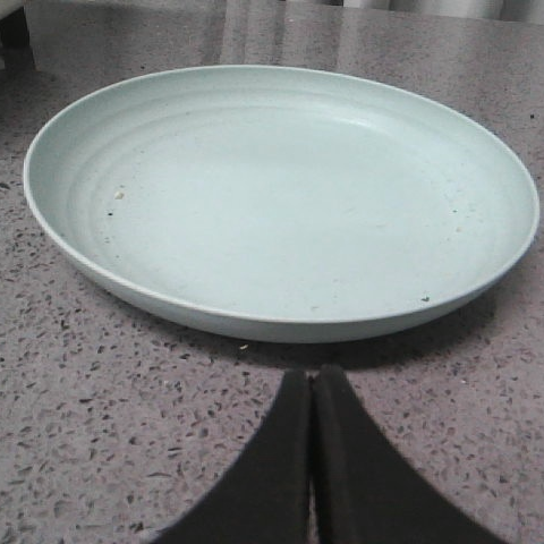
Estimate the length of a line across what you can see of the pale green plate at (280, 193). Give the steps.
Real span ~ 18.2 cm
Edge pixels: (28, 204), (538, 204)
Apparent span = 538 - 28 = 510 px
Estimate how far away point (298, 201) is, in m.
0.250
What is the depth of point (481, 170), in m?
0.262
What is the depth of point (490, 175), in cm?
25.7
